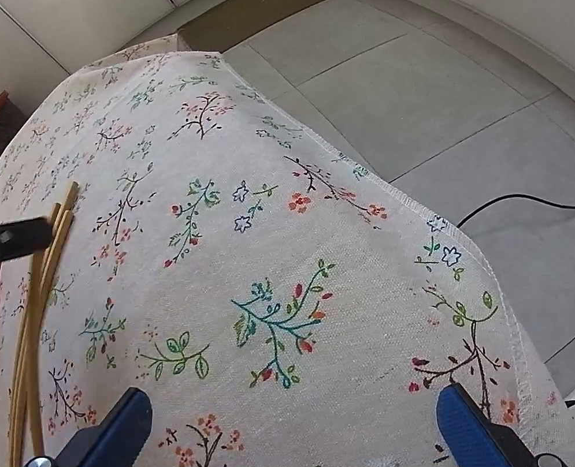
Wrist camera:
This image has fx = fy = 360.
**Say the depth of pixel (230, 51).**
805 mm

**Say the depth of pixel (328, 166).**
206 mm

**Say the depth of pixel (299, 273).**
146 mm

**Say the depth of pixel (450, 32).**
576 mm

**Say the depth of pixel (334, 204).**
160 mm

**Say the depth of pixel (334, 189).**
178 mm

